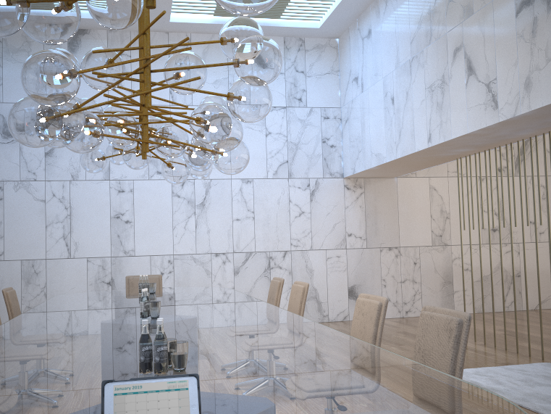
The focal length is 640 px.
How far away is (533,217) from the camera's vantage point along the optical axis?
39.6 ft

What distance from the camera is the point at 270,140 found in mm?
11096

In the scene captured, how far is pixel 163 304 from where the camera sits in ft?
19.4

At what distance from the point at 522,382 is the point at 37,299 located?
7.38 meters

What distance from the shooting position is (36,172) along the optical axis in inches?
404

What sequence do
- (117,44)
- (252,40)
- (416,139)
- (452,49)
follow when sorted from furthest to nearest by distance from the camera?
1. (117,44)
2. (416,139)
3. (452,49)
4. (252,40)

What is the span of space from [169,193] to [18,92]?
287 cm

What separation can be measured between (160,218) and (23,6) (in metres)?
8.11

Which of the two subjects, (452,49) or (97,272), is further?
(97,272)

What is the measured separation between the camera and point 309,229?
36.5 feet

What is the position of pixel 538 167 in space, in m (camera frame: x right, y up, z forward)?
(2.87, 0.43, 7.01)

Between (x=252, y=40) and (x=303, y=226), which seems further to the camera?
(x=303, y=226)

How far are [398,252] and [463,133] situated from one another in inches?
180

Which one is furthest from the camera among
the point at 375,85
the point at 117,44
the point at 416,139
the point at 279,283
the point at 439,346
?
the point at 117,44

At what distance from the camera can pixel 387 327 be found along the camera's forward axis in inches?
400

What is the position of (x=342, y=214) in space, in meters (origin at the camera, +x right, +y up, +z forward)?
(1.17, -0.13, 11.28)

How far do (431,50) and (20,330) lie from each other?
5.83 meters

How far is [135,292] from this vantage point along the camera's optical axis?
25.3 feet

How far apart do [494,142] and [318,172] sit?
13.0 ft

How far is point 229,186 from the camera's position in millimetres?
10896

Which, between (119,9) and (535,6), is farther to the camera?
(535,6)

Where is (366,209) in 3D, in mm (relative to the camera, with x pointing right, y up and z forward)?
(1619, -39, 11385)

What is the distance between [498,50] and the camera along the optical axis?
6444 millimetres
